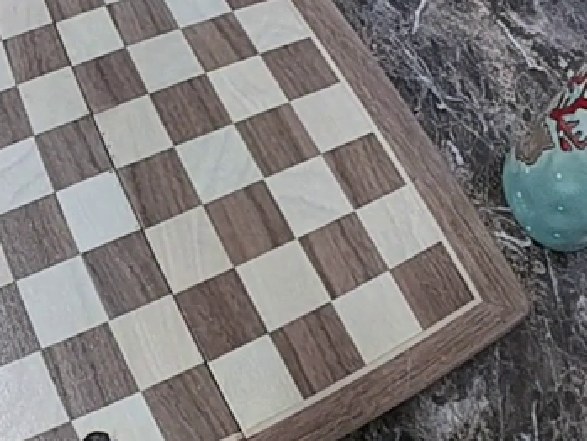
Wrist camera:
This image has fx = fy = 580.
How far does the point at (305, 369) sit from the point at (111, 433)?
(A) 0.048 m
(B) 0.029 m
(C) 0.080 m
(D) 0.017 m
C
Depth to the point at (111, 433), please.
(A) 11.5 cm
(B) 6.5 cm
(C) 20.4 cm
C
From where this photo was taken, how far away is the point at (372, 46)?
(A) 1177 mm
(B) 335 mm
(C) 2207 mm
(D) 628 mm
B
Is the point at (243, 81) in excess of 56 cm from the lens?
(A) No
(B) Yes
A
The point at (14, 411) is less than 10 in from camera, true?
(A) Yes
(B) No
A
